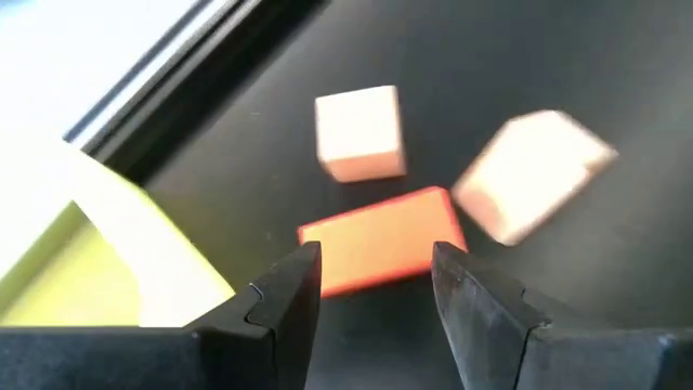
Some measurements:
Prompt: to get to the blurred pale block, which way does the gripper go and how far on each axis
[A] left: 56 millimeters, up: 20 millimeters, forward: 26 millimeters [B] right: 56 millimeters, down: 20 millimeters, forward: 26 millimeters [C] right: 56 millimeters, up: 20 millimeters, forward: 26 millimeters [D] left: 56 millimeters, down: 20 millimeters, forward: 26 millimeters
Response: [C]

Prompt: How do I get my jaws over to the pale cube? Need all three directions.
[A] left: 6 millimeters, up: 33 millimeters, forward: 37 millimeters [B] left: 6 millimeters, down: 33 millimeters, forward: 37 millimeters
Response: [A]

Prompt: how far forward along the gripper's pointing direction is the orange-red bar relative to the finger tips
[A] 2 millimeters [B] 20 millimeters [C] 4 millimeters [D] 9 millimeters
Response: [B]

